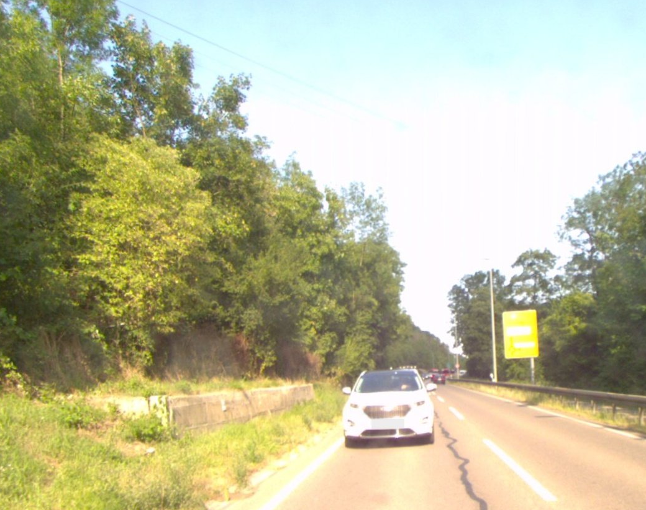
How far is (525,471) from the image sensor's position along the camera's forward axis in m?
8.16

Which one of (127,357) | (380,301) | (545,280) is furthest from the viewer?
(545,280)

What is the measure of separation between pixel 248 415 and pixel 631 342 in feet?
51.7

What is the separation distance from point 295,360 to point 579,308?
16297 mm

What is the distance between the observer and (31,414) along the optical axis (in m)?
9.98

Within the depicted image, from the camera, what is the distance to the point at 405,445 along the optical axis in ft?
40.1

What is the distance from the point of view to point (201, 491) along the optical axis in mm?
7805

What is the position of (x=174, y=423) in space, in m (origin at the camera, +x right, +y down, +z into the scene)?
(-2.91, 3.39, 11.52)

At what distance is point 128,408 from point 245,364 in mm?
12482

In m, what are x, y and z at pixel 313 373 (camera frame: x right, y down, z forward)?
(-0.36, 6.44, 30.87)

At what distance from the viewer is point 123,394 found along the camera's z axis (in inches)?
455

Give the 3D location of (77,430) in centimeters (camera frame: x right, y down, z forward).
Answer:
(-380, 279, 924)

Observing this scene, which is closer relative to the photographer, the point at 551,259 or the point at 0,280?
the point at 0,280

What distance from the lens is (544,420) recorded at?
16.3 meters

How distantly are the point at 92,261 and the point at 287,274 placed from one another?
996cm

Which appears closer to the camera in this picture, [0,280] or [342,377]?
[0,280]

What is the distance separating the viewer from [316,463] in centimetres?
1029

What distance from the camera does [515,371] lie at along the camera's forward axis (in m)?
55.5

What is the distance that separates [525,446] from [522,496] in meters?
4.66

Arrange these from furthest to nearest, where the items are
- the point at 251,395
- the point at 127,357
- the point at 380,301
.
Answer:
the point at 380,301
the point at 251,395
the point at 127,357

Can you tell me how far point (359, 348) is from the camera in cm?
3982

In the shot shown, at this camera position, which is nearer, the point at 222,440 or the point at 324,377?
the point at 222,440

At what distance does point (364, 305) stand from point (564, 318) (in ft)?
57.7
